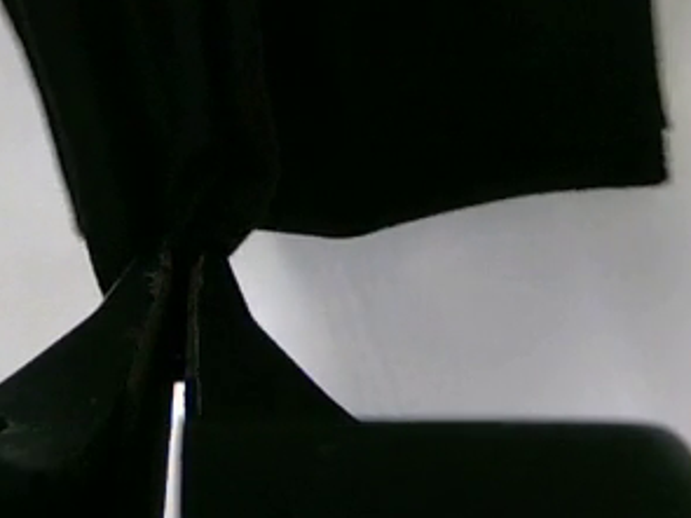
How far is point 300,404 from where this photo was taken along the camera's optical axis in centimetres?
8.4

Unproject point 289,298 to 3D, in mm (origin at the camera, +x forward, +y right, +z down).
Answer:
(283, -18, 12)

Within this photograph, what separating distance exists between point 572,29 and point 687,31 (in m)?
0.030

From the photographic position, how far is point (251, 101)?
21.8cm

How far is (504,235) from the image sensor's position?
26.7cm

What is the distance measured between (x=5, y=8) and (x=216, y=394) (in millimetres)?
195

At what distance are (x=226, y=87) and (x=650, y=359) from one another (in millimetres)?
152

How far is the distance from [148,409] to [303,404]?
14 millimetres

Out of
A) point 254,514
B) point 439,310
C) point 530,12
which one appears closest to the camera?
point 254,514

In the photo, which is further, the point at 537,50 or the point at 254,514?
the point at 537,50

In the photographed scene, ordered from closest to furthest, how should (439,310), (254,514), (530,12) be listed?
(254,514), (530,12), (439,310)

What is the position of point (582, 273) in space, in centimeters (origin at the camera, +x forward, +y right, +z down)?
(27.1, 6.5, 0.3)

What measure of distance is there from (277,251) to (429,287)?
45 mm

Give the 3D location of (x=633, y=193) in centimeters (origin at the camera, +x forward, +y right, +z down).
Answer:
(25.8, 7.6, -1.8)

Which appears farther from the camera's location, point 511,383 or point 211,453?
point 511,383

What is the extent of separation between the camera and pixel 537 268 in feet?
0.890

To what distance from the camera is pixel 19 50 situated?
0.248m

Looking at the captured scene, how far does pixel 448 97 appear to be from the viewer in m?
0.235

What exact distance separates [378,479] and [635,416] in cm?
27.6

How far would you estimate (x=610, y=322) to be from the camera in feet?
0.914

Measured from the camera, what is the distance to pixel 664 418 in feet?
0.964

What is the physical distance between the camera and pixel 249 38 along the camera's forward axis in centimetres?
21.6
